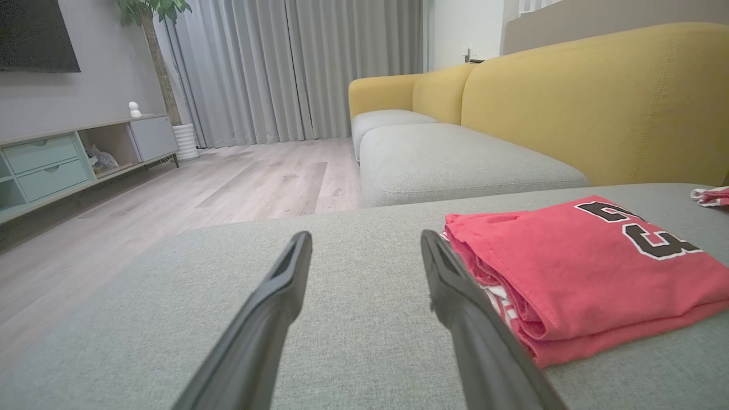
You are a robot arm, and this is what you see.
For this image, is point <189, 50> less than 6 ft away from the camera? no
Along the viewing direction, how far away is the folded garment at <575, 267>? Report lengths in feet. 0.7 ft
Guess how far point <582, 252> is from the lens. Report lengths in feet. 0.8 ft
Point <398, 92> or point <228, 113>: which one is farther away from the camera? point <228, 113>
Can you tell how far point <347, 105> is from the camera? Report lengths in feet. 11.5 ft
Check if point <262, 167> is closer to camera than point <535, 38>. no
